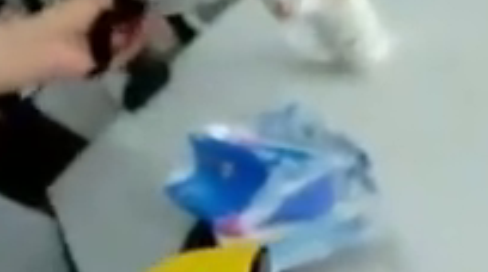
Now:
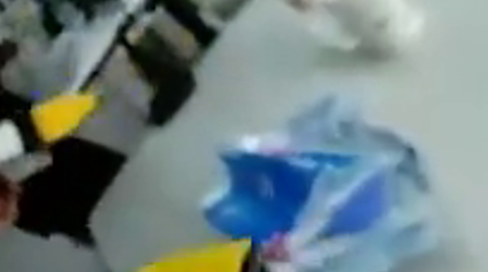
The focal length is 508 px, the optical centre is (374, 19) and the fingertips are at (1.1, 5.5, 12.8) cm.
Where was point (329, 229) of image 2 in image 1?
[279, 213]
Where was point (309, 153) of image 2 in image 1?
[271, 147]
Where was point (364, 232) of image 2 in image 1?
[310, 220]
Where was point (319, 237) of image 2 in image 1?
[269, 220]
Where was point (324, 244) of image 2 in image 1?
[272, 227]
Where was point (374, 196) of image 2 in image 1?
[324, 191]
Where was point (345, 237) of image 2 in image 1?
[292, 223]
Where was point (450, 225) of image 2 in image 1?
[389, 223]
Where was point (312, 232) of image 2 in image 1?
[263, 214]
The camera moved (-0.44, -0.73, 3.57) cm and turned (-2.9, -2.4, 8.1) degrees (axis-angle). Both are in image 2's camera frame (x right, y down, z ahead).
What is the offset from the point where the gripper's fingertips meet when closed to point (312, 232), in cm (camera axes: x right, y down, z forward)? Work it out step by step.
In image 1: (263, 214)
Lens distortion: noticeable, but triangulation still works here
With the camera's turn undone = (263, 214) rotated by (2.9, 2.4, -8.1) degrees = (313, 196)
Shift in y = 196 - 232 = -36 px
Pixels from centre = 196 - 19 = 177 px
Depth = (focal length * move down - pixels from centre * move ahead) / shift = (508 * (-0.73) - 177 * 3.57) / (-36) = (-370.84 - 631.89) / (-36) = -1002.73 / (-36) = 27.9 cm
Right of the camera ≈ -3.7 cm
Down from the camera ≈ 12.6 cm
Offset = (right, down, depth) - fingertips = (-3.7, 12.6, 27.9) - (1.1, 5.5, 12.8) = (-4.8, 7.1, 15.1) cm
Would closing now pinch that exact spot? no
